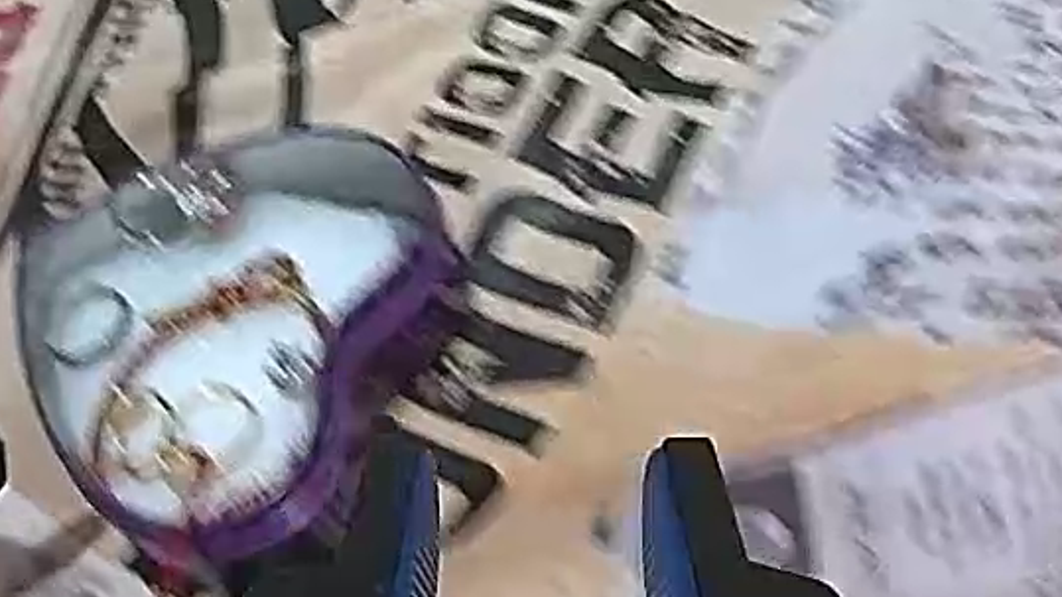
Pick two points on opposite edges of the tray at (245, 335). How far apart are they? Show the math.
Real span ≈ 9.6 cm
Opposite edges: (54, 443), (456, 246)
Apparent span = √((456 - 54)² + (443 - 246)²) = 448 px
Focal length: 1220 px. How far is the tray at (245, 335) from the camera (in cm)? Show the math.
Depth = focal length × real span / apparent span = 1220 × 9.6 / 448 = 26.1 cm
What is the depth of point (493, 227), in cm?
28.7
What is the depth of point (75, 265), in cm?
27.5
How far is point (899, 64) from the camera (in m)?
0.298
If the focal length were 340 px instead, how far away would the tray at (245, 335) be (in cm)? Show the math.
Depth = focal length × real span / apparent span = 340 × 9.6 / 448 = 7.3 cm
